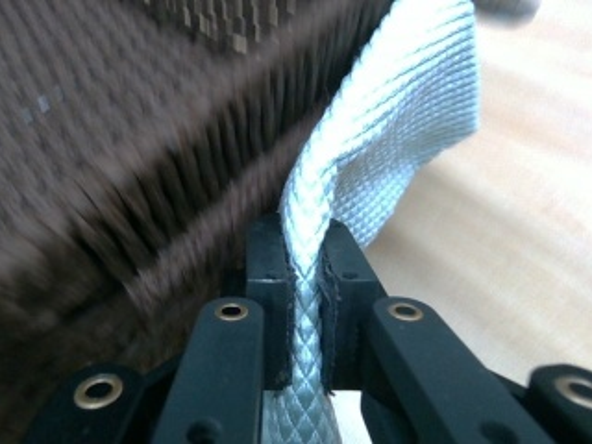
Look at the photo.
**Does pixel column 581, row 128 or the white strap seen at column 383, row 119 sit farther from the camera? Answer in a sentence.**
The farther one is pixel column 581, row 128.

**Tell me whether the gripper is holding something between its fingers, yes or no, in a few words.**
Yes, it's holding something.

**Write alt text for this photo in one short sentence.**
A gripper pinches a pale blue woven strap beside a dark brown woven object.

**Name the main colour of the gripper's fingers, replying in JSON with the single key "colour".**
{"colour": "black"}

